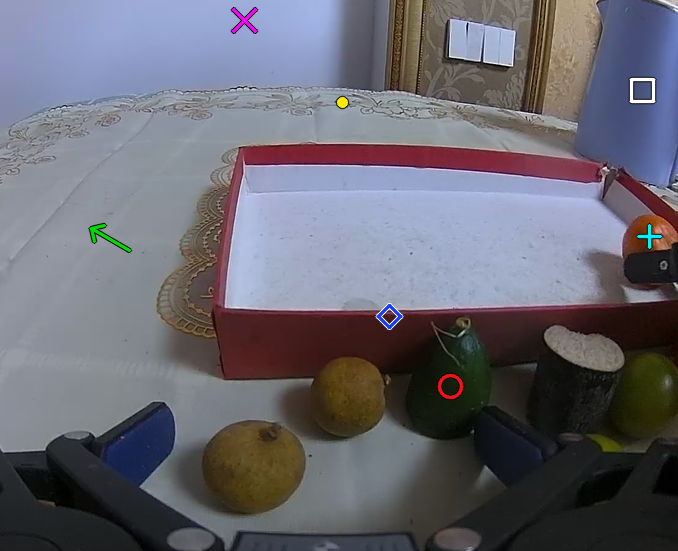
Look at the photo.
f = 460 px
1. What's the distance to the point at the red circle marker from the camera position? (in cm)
approx. 14.3 centimeters
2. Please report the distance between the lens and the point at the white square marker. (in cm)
approx. 40.4 centimeters
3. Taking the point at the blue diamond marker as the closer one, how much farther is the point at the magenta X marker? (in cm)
approx. 67.1 centimeters
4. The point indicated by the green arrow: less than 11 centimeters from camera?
no
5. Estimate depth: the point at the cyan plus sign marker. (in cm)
approx. 23.8 centimeters
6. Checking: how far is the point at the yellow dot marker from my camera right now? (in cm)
approx. 58.4 centimeters
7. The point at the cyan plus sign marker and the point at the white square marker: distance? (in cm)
approx. 29.2 centimeters
